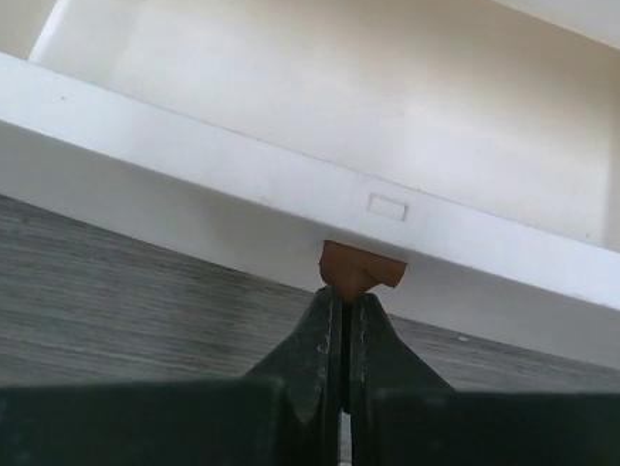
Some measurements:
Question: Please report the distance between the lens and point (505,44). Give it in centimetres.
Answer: It's roughly 23.4 cm from the lens.

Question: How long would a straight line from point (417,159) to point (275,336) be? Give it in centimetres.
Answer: Somewhere around 10.3 cm.

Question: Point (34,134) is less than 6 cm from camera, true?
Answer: no

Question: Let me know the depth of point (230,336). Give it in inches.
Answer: Roughly 10.0 in from the viewpoint.

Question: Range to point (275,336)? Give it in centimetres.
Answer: About 25.7 cm from the camera.

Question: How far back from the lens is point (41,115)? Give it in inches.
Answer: Somewhere near 4.5 in.

